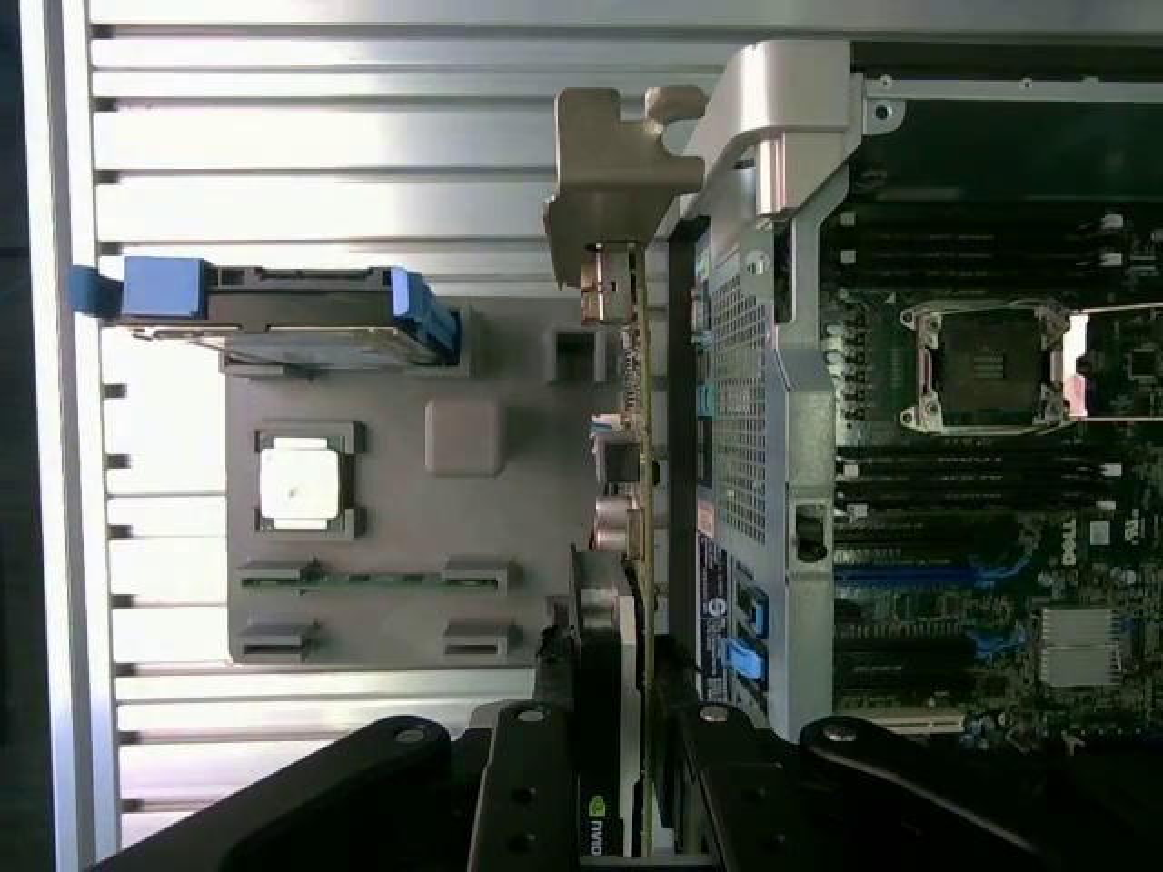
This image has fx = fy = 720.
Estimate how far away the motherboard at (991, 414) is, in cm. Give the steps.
True size ≈ 30.6 cm
Edge pixels: (991, 206), (991, 747)
Apparent size = 747 - 206 = 541 px
Distance = focal length × true size / apparent size = 720 × 30.6 / 541 = 40.7 cm
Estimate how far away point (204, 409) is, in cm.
40.5
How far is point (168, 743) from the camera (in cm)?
41.3
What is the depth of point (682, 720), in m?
0.108
